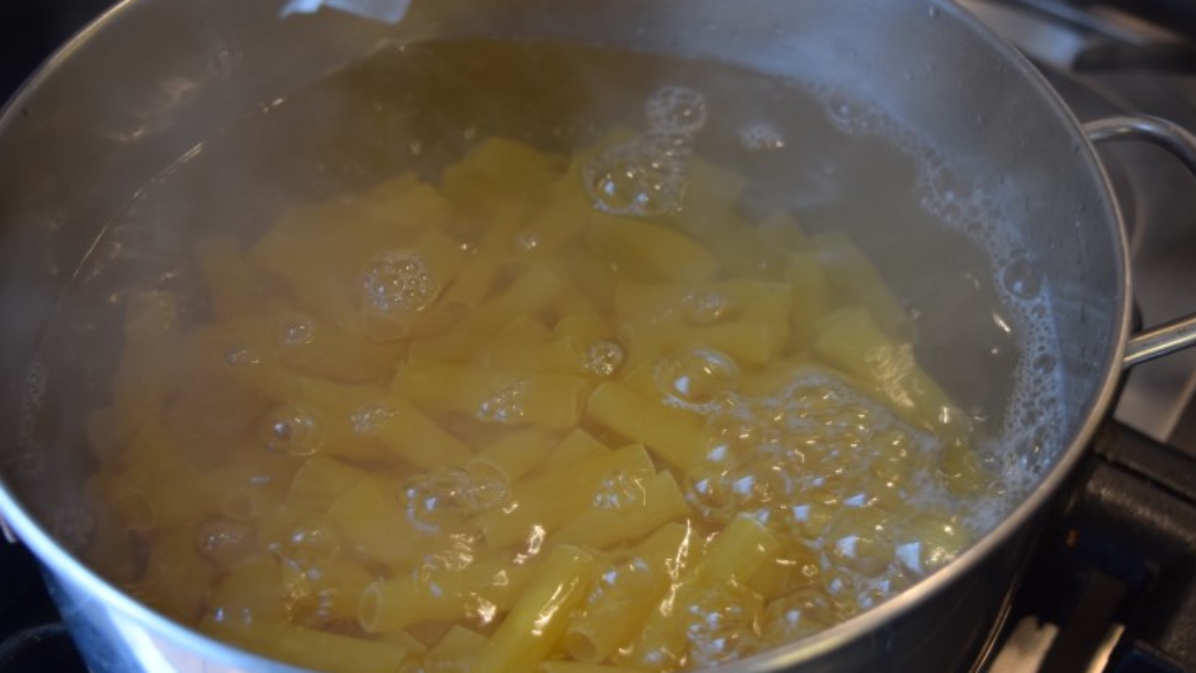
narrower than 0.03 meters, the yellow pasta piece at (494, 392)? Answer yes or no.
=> yes
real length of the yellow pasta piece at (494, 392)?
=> 0.048 meters
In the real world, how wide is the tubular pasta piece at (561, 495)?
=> 0.012 meters
